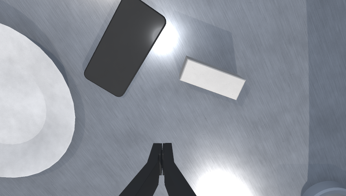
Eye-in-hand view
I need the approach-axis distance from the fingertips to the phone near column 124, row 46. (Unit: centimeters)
That'd be 15.2 cm.
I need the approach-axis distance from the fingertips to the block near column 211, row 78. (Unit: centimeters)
That'd be 11.8 cm.
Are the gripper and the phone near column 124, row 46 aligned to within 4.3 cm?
no
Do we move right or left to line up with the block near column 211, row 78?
I'm going with right.
